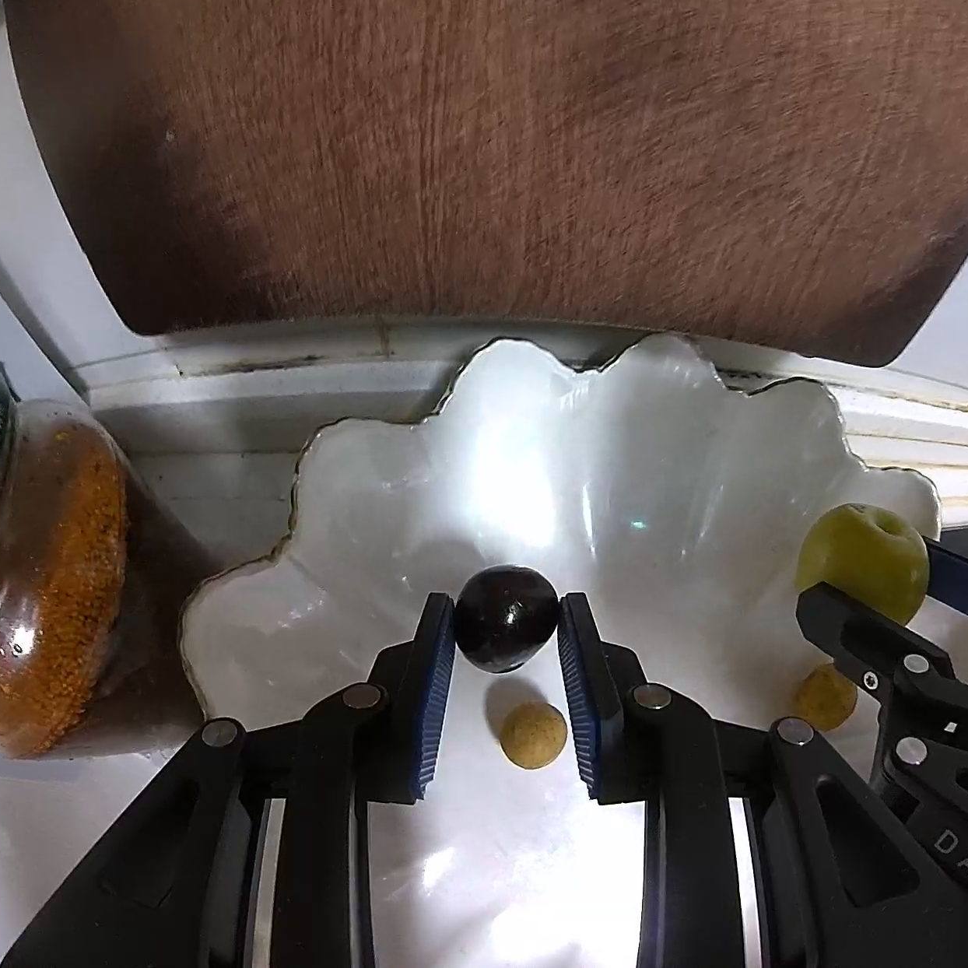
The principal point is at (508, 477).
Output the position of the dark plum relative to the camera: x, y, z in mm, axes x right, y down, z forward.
[1, 29, 112]
